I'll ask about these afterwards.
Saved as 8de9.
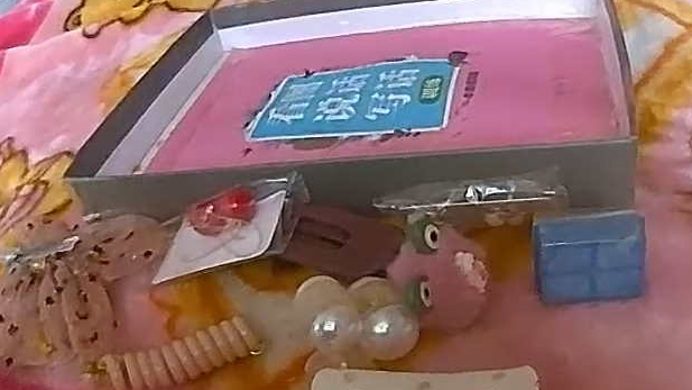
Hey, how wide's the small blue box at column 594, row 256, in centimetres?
4.4cm
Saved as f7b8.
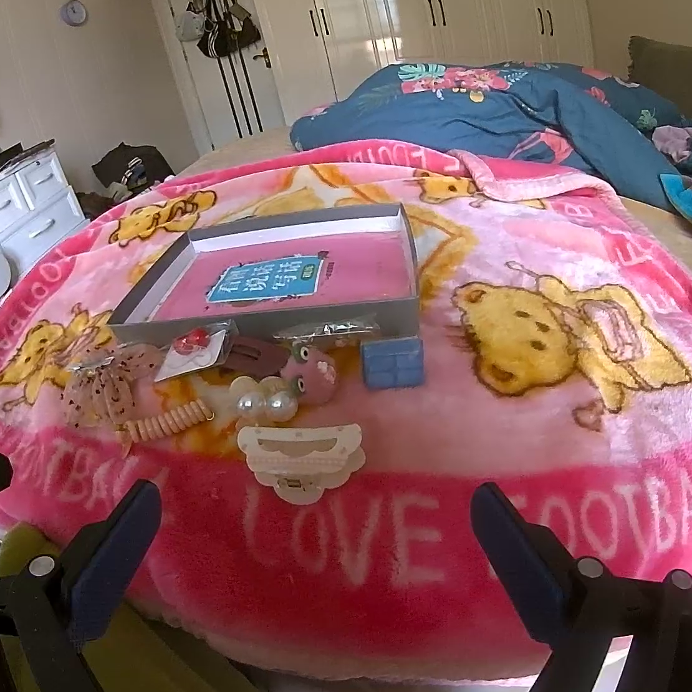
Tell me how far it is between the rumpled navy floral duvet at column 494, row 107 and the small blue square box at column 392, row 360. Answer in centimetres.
62.1cm
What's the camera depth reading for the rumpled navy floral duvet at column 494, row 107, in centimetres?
51.8cm
